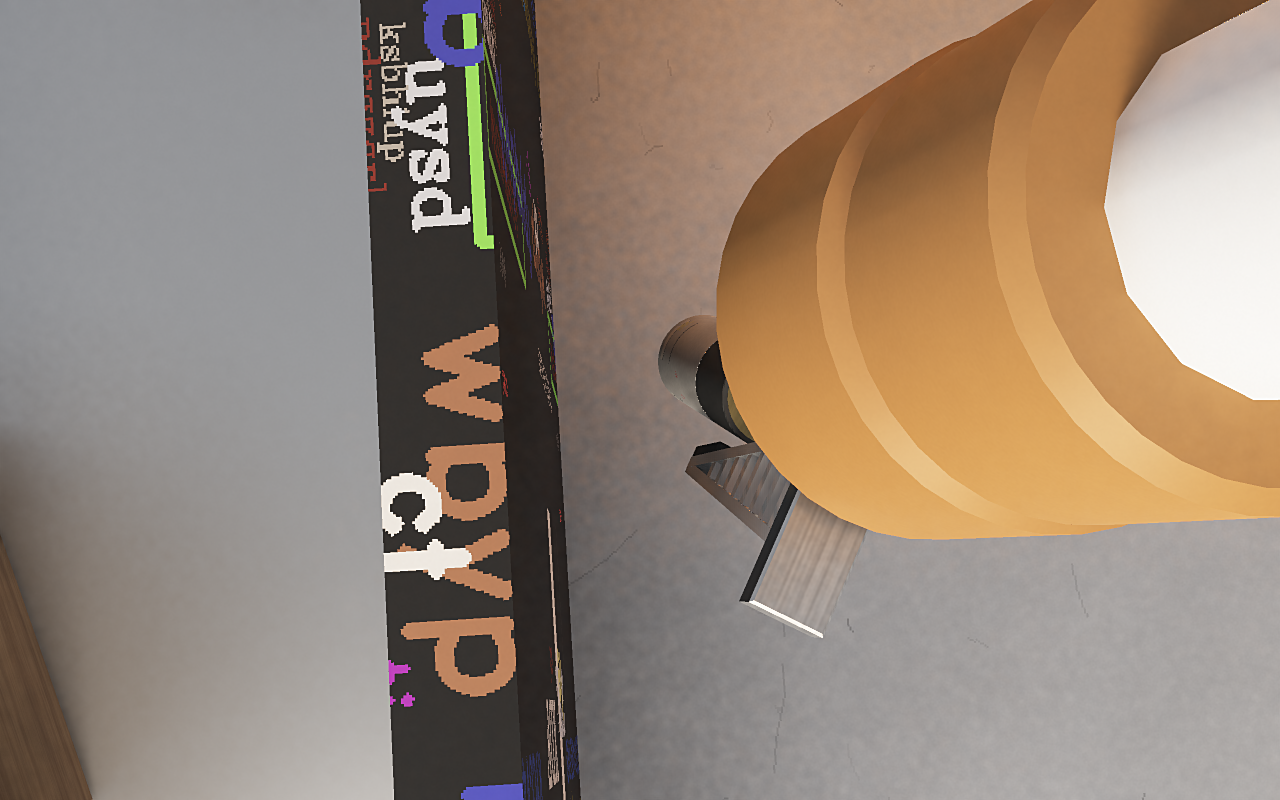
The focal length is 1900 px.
Measured from the camera, the point at (345, 351) is 58.1 inches away.
Out of the point at (636, 557) and the point at (294, 342), the one further from the camera is the point at (294, 342).
The point at (822, 406) appears at a camera distance of 10.4 inches.
